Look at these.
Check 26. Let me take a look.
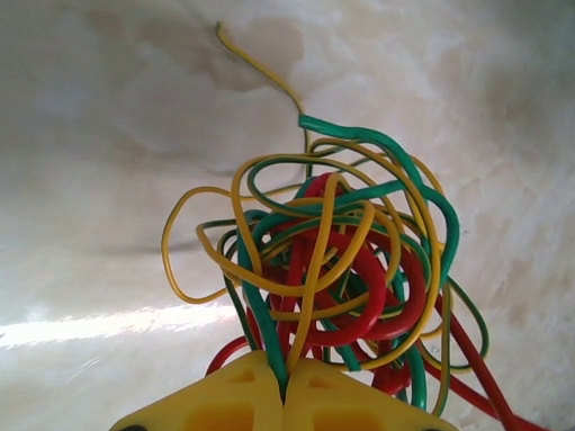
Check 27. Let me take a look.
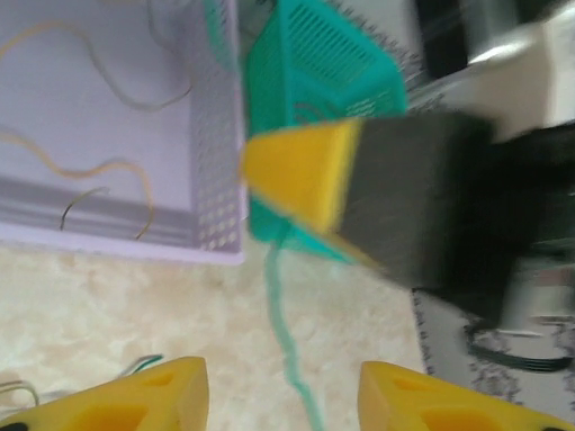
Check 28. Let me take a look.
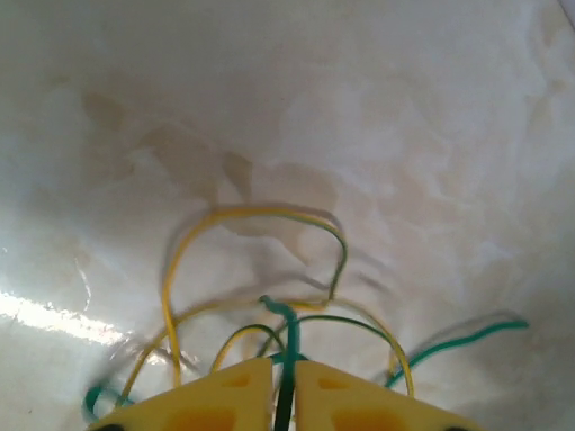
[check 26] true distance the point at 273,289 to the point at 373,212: 2.7 cm
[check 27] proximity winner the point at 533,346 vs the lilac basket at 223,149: the lilac basket at 223,149
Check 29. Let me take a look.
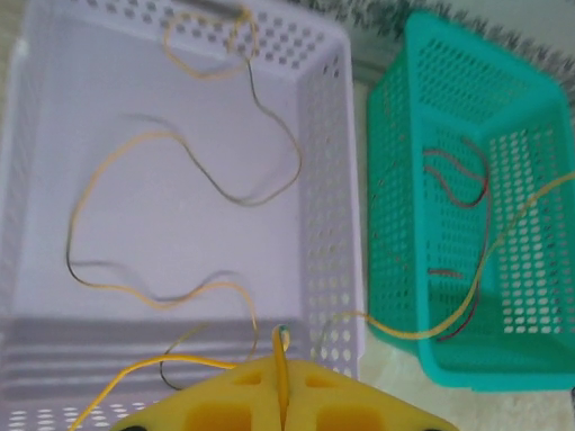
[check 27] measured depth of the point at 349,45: 64.8 cm
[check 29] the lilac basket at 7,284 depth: 27.3 cm
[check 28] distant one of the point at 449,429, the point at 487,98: the point at 487,98
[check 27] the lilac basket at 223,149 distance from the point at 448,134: 33.2 cm
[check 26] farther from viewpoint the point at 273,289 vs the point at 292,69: the point at 292,69
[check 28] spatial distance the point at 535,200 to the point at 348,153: 9.2 cm
